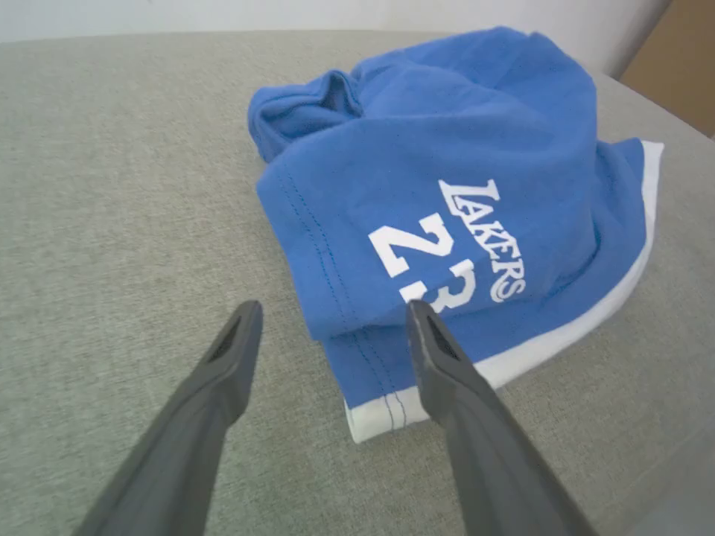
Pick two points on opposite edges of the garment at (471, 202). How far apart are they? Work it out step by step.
True size ≈ 17.2 cm
Edge pixels: (413, 47), (533, 366)
Apparent size = √((533 - 413)² + (366 - 47)²) = 341 px
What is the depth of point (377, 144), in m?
0.144
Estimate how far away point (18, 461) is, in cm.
11.4
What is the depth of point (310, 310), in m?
0.138
